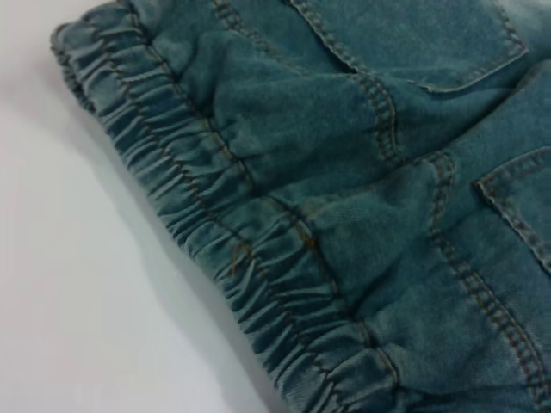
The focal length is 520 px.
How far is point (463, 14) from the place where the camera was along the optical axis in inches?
12.90

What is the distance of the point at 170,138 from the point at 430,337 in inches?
5.90

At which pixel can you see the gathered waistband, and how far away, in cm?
(258, 258), 23.1 cm

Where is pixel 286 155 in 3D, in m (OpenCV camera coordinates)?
(0.008, -0.026, 0.254)

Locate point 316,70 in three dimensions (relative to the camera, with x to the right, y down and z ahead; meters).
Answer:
(0.026, -0.076, 0.289)

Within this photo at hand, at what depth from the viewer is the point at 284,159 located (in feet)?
0.830

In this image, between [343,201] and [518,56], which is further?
[518,56]

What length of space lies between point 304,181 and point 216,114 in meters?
0.056

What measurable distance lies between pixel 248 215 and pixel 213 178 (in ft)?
0.080

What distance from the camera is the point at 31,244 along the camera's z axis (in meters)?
0.233

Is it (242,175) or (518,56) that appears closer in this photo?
(242,175)

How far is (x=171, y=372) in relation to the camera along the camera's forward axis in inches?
8.69

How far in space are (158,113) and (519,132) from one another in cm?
19.1

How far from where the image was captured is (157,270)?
0.783 ft

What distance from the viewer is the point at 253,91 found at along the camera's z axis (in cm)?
26.5

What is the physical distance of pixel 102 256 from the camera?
0.776ft

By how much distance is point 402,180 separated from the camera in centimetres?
25.9
